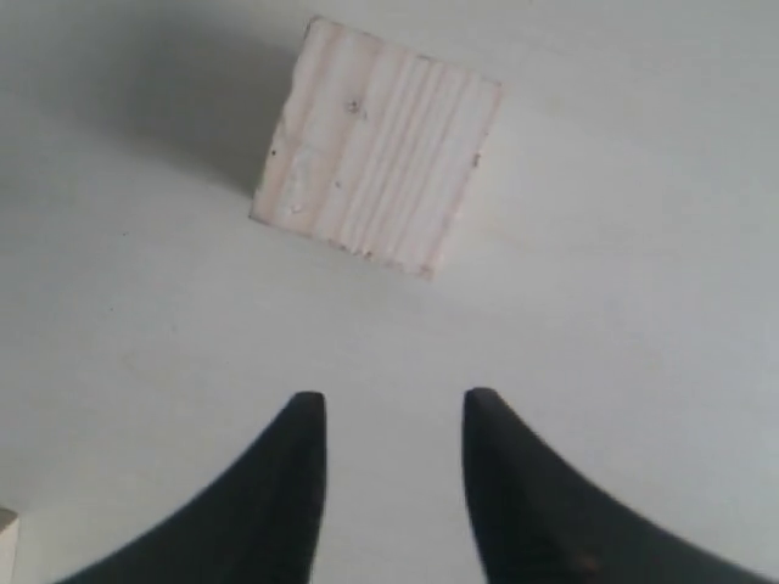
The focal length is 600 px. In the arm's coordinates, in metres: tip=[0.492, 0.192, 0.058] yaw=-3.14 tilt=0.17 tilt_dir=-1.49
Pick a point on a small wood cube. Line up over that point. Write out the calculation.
Small wood cube: pixel (382, 130)
Spot straight below the gripper: (391, 329)
Error right in the picture ≈ -0.005 m
Error up in the picture ≈ 0.062 m
Picture right, in the arm's axes = (cos(yaw), sin(yaw)) = (cos(-3.14), sin(-3.14)) = (-1.000, -0.002)
Picture up, in the arm's axes = (-sin(yaw), cos(yaw)) = (0.002, -1.000)
Move = error right × picture right + error up × picture up = -0.005 × (-1.000, -0.002) + 0.062 × (0.002, -1.000) = (0.005, -0.062) m
New position = tip + move = (0.492, 0.192) + (0.005, -0.062) = (0.497, 0.130) m
Distance to move = √(0.005² + (-0.062)²) = 0.062 m
Lined up to begin with (within 0.02 m)? 0.062 ≥ 0.02, so no
